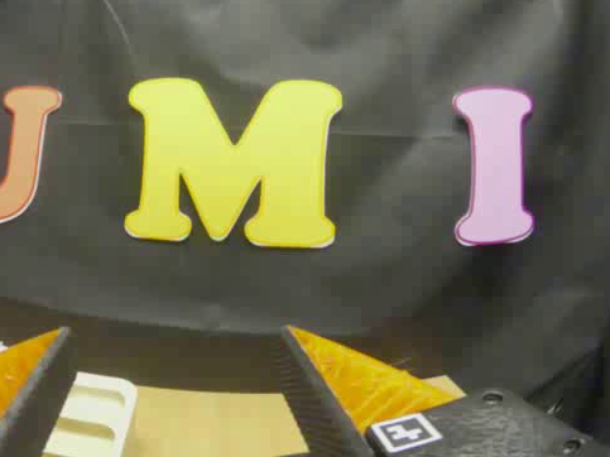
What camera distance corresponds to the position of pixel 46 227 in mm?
636

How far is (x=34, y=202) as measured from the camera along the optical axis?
62.7cm

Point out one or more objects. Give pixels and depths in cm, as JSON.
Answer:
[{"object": "table", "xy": [192, 450], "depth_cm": 55.5}]

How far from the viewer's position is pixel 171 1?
60.0cm

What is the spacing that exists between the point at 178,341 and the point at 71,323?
8.24 inches

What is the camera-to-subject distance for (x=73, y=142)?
62.2cm

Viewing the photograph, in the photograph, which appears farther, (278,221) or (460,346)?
(460,346)

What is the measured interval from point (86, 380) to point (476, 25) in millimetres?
915

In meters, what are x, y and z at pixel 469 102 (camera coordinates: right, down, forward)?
(0.309, -0.230, 0.662)

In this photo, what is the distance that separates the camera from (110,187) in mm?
643

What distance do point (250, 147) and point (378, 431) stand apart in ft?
2.038

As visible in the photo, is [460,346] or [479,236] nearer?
[479,236]

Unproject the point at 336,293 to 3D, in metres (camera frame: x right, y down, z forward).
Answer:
(0.060, 0.129, 0.711)

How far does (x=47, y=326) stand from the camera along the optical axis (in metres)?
0.662

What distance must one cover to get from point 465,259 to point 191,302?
495mm

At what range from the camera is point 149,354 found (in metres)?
0.701

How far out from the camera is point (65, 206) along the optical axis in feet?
2.087
